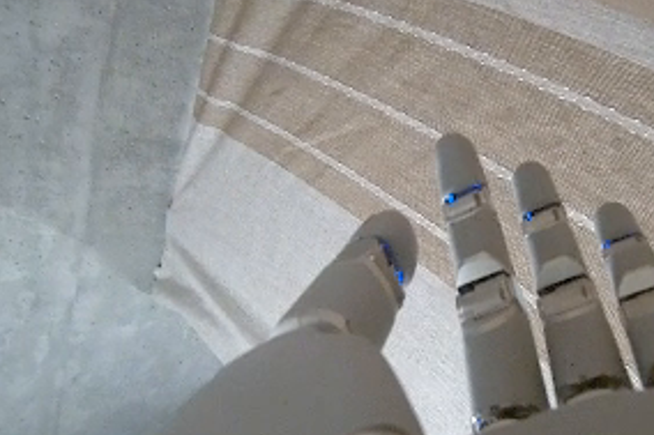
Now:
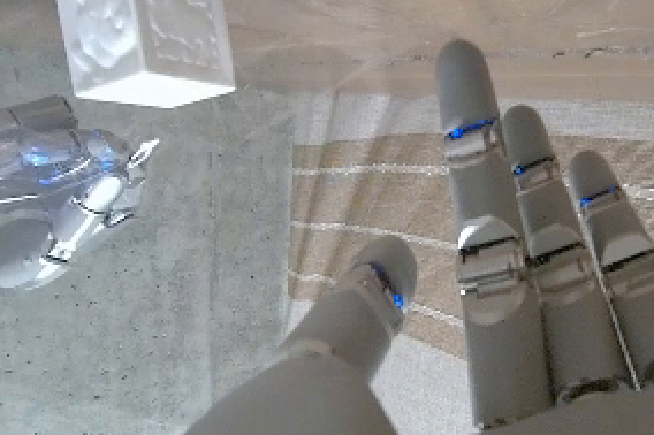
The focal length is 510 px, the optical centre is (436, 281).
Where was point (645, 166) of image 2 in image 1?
[592, 75]
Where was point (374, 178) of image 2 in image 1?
[311, 9]
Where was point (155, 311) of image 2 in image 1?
[29, 88]
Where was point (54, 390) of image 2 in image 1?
out of view
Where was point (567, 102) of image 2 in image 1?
out of view
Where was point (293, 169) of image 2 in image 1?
out of view
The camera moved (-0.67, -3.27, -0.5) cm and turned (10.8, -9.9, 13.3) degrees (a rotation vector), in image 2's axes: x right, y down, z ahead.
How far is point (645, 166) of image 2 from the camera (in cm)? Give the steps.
Same point in image 1: (592, 75)
Lens distortion: small, but non-square pixels can throw off triangulation
Estimated depth ≈ 57.3 cm
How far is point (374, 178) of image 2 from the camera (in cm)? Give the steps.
Same point in image 1: (311, 9)
Lens distortion: small, but non-square pixels can throw off triangulation
Estimated depth ≈ 92.8 cm
